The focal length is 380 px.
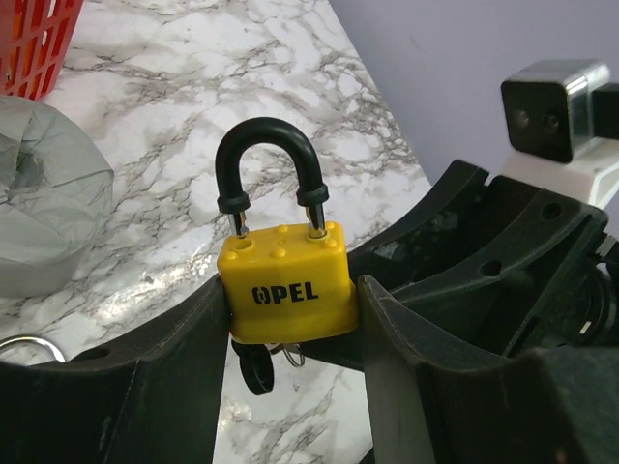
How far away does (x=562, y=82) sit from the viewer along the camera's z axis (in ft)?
0.534

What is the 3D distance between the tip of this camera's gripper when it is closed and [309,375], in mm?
288

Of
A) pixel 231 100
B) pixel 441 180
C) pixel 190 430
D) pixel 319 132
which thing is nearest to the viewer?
pixel 190 430

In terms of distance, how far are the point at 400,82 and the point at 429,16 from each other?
0.109m

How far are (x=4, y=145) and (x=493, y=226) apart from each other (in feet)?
0.861

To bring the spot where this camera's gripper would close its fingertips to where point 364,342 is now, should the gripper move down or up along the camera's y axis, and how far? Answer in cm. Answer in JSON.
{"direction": "down", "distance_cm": 1.8}

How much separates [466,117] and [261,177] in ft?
1.237

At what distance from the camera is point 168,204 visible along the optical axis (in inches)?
14.89

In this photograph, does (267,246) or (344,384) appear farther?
(344,384)

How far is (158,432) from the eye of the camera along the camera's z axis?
7.6 cm

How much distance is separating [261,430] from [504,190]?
11.96 inches

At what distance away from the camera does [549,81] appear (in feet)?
0.550

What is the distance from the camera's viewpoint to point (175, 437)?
0.281 ft

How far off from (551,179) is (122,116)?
1.241ft

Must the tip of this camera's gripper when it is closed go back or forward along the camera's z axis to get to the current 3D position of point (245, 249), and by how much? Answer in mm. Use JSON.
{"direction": "back", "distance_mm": 21}

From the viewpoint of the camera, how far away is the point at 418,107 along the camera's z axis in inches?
26.36

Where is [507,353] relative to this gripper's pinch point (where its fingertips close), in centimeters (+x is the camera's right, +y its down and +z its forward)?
(8.8, 3.0, 0.8)

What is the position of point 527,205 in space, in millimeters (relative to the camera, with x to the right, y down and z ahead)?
(91, -13, 160)

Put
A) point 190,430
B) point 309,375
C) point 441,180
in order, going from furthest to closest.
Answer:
point 309,375
point 441,180
point 190,430

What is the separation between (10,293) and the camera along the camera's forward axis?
0.864 feet

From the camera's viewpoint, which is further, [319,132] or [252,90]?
[319,132]

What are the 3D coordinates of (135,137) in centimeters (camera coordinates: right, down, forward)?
(-17.8, -10.0, 38.1)

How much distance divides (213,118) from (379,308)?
0.396m

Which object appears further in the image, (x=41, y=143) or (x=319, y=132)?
(x=319, y=132)

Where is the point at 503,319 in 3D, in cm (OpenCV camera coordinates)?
(8.2, 3.5, 16.1)

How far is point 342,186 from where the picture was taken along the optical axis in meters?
0.533

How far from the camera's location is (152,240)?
1.172 feet
